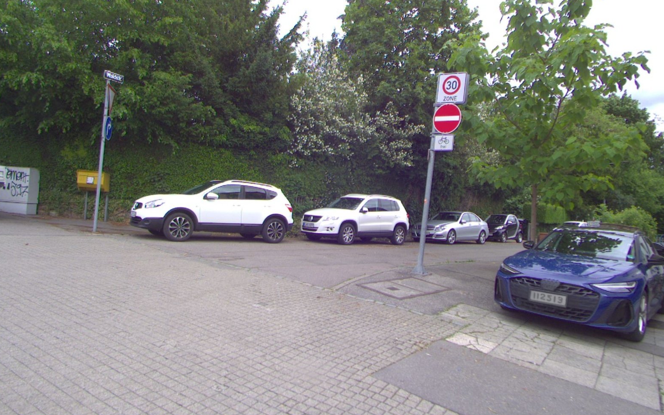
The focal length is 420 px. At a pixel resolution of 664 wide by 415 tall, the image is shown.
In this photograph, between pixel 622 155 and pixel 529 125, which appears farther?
pixel 529 125

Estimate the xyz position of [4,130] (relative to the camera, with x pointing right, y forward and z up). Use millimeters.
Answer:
(-10284, 13545, 2349)

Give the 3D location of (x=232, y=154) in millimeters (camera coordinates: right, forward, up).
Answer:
(-3259, 13944, 1696)

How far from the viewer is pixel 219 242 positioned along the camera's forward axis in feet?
35.5

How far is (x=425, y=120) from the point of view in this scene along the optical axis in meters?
15.9

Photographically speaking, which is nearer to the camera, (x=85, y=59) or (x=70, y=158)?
(x=85, y=59)

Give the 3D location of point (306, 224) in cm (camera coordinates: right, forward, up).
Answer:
(-79, 1340, -52)

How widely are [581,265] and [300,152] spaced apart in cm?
1053

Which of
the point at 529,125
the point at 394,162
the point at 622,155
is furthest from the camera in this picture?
the point at 394,162

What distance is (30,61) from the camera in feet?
38.1

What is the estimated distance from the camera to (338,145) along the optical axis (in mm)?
15823

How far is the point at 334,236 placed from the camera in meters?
12.9

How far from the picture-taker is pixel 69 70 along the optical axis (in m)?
11.2

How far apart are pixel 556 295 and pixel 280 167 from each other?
1054cm

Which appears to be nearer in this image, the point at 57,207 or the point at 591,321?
the point at 591,321

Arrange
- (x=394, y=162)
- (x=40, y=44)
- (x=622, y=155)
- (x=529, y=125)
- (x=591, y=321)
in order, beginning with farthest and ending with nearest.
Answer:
1. (x=394, y=162)
2. (x=40, y=44)
3. (x=529, y=125)
4. (x=622, y=155)
5. (x=591, y=321)

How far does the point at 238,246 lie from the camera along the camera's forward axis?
10.6 meters

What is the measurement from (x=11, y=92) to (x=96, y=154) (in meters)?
2.76

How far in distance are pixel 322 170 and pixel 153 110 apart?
5.91 metres

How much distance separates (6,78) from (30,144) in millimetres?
3022

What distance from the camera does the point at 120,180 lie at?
13.5m

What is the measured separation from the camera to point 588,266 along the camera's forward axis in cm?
559

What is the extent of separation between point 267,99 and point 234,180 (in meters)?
2.80
